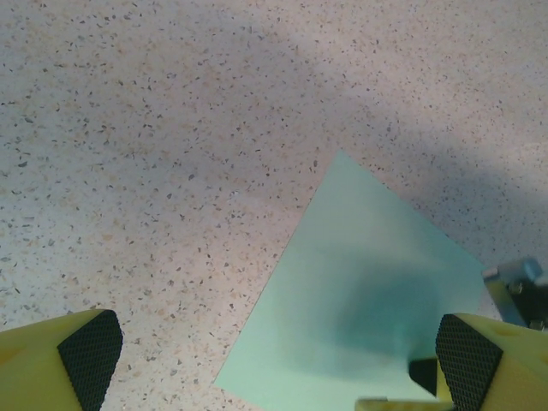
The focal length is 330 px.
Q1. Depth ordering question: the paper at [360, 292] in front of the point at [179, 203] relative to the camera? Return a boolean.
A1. false

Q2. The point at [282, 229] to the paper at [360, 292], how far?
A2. 0.079m

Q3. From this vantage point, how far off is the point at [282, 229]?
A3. 0.238m

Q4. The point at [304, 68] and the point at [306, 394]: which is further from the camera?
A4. the point at [304, 68]

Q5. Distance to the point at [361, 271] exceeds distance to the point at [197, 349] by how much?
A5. 0.056m

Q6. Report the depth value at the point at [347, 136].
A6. 0.274m

